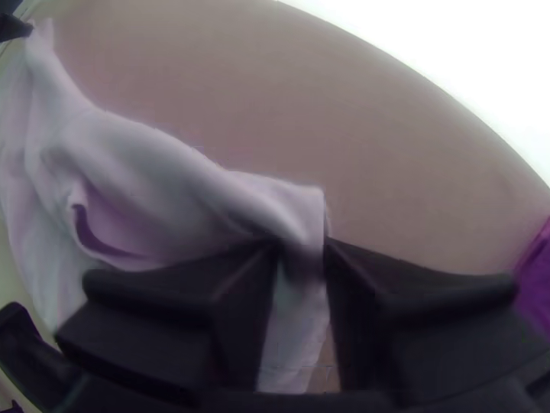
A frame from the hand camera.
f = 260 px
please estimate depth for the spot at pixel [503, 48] 0.17 meters
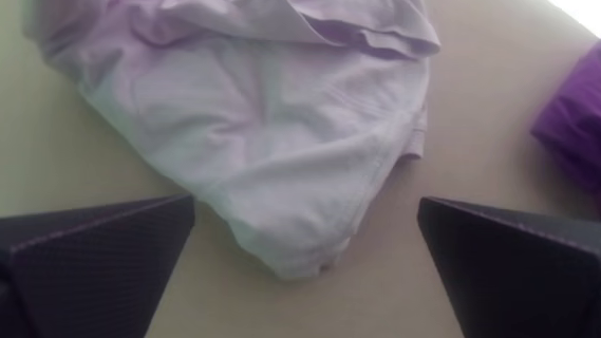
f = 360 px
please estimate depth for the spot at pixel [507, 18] 0.29 meters
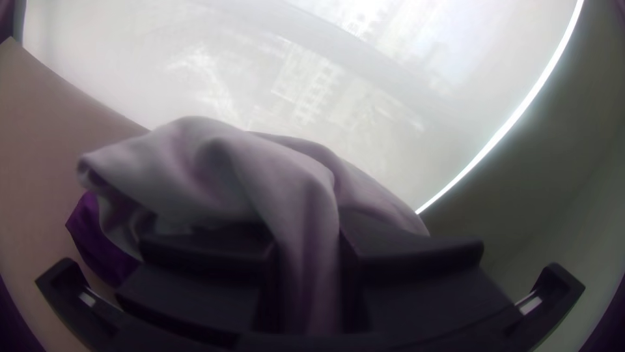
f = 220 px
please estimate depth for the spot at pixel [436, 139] 0.44 meters
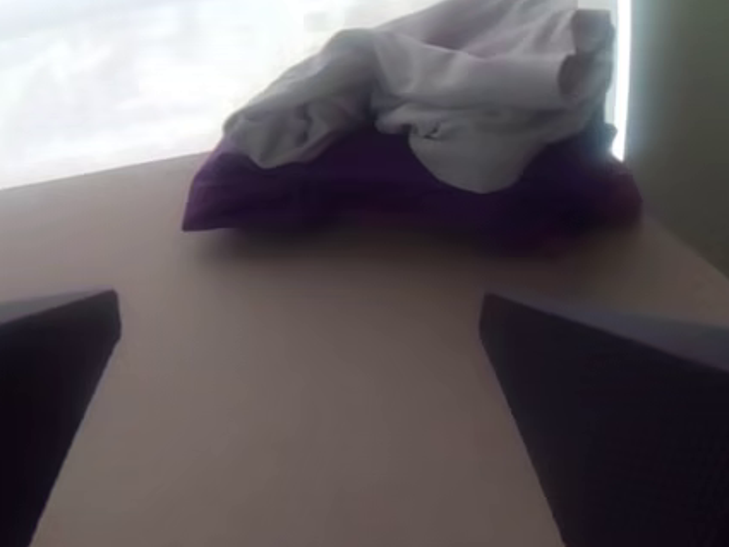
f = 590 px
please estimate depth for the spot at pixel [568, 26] 0.33 meters
